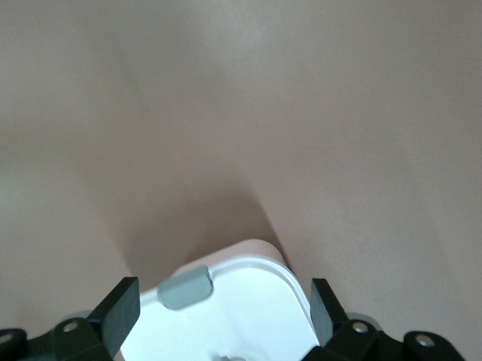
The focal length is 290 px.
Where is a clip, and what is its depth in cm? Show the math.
Location: (185, 286)
Endpoints: (179, 274), (191, 305)
Apparent size = √((191 − 179)² + (305 − 274)²) = 33 px
Real size ≈ 3.7 cm
Depth = focal length × real size ÷ apparent size = 290 × 3.7 ÷ 33 = 32.5 cm
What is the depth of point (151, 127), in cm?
46.1
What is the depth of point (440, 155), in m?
0.429
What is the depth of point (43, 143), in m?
0.481
